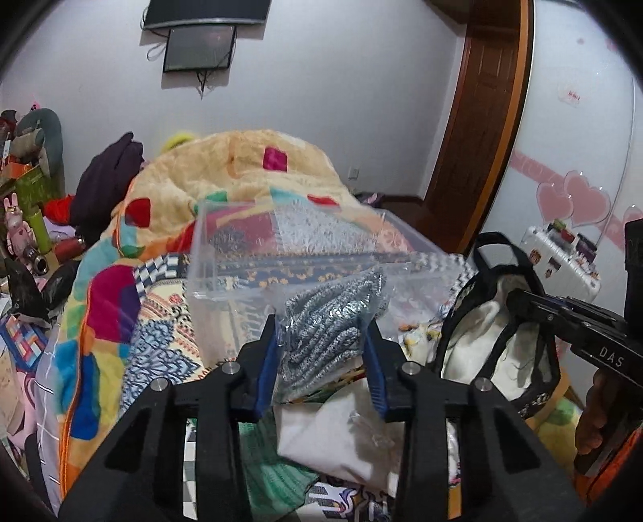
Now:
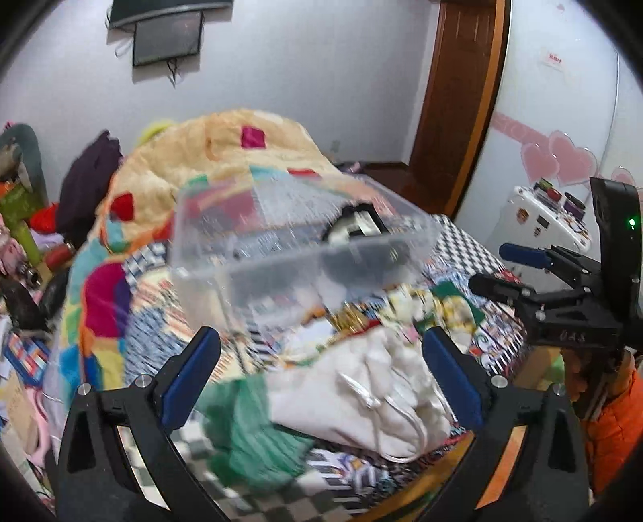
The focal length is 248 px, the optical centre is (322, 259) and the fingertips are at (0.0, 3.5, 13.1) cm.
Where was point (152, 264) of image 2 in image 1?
[164, 275]
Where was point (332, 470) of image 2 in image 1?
[332, 503]
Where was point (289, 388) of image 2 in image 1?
[300, 423]
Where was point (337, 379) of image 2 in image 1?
[351, 418]
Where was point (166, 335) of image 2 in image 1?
[171, 350]
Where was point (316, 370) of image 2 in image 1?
[329, 407]
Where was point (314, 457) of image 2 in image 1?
[316, 490]
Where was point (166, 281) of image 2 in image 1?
[177, 296]
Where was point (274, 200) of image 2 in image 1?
[293, 226]
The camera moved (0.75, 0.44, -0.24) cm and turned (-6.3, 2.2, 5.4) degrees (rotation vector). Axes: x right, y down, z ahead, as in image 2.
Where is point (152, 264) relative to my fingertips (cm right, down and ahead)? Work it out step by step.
In image 1: (164, 275)
Lens distortion: too large to triangulate
Depth by eye: about 24.2 cm
Right of the camera: about -20.0 cm
Down from the camera: about 0.6 cm
From the fingertips = (right, down, depth) - fingertips = (-20.0, 0.6, 24.2) - (0.0, 3.5, 13.1) = (-20.0, -2.9, 11.1) cm
Between the fingers? no
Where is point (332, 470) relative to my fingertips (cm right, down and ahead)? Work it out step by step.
In image 1: (332, 503)
Lens distortion: too large to triangulate
Depth by eye: about 11.2 cm
Right of the camera: about 0.6 cm
Down from the camera: about 13.1 cm
From the fingertips = (right, down, depth) - fingertips = (0.6, 13.1, 11.2) - (0.0, 3.5, 13.1) = (0.6, 9.6, -1.9) cm
Between the fingers? no
